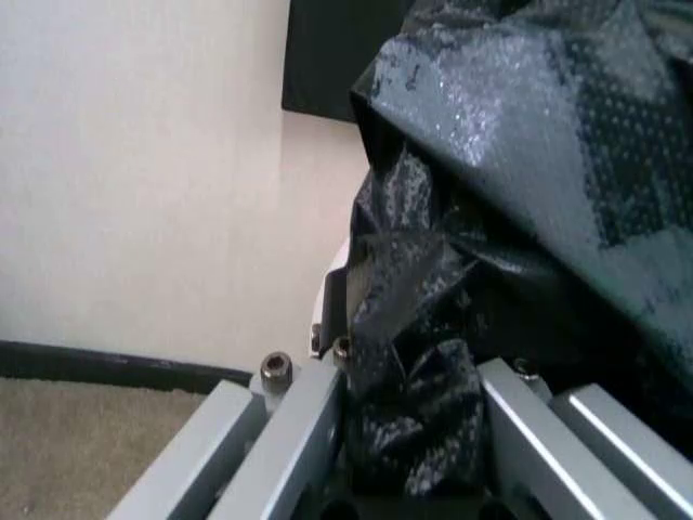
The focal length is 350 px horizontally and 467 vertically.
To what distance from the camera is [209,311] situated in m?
0.52

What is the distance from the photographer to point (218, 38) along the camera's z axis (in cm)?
34.2

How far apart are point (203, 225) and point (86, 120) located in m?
0.14

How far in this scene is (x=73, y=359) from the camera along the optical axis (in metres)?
0.53

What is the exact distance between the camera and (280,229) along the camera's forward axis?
456 mm

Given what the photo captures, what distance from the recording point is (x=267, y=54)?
352mm

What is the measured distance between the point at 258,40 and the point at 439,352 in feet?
1.11

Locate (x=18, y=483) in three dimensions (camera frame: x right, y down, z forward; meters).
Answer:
(-0.430, 0.219, 0.457)

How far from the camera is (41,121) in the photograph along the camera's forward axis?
36.7cm

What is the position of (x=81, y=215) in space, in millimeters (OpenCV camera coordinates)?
(-322, -42, 423)

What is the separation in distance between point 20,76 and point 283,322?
0.36 meters

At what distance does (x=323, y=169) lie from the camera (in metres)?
0.42

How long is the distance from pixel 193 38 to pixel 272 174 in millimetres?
131

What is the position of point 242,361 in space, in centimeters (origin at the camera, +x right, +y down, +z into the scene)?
(-17.0, 12.3, 57.3)

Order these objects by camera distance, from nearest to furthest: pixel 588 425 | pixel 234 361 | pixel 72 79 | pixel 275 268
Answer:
pixel 588 425 < pixel 72 79 < pixel 275 268 < pixel 234 361

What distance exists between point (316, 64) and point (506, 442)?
1.021ft

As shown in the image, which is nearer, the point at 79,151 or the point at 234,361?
the point at 79,151

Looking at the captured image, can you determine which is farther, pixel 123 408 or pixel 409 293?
pixel 123 408

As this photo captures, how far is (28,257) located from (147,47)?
0.932 ft

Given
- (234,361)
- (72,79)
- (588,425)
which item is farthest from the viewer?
(234,361)

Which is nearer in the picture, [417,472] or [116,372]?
[417,472]

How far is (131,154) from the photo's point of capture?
0.39m

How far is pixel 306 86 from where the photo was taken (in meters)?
0.34
